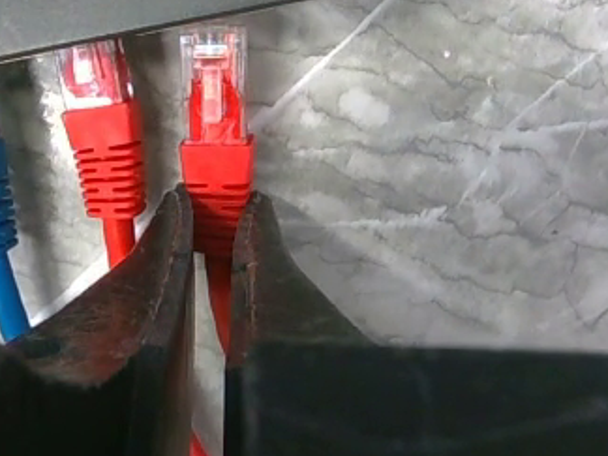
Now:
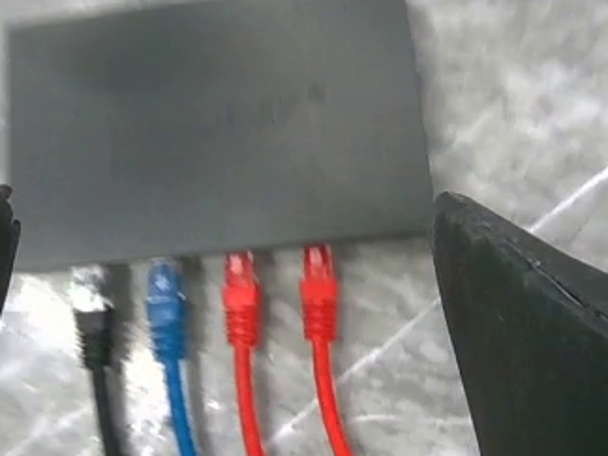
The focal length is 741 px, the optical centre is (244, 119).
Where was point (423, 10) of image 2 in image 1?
out of view
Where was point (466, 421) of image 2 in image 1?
[419, 220]
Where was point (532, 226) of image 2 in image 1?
out of view
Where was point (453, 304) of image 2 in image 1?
on the gripper
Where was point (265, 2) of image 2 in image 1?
out of view
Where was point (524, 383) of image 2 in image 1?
on the gripper
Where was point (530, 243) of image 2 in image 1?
on the gripper
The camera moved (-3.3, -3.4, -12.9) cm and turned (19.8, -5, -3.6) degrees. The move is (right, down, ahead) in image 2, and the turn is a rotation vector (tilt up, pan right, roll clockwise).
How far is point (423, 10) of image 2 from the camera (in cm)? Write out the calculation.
Match in image 1: out of view, so can't triangulate
Depth by eye ≈ 29.5 cm
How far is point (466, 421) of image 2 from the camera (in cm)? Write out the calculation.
Match in image 1: (419, 220)
Lens distortion: small
Without the rotation = (419, 220) rotated by (-19.8, 5, 3.6) degrees = (499, 528)
Parallax in y = 528 - 421 = 107 px
Pixels from centre = 528 - 119 = 409 px
Depth = (focal length · move down - pixels from centre · move ahead) / parallax = (741 · (-3.4) - 409 · (-12.9)) / 107 = (-2519.4 - (-5276.1)) / 107 = 2756.7 / 107 = 25.8 cm
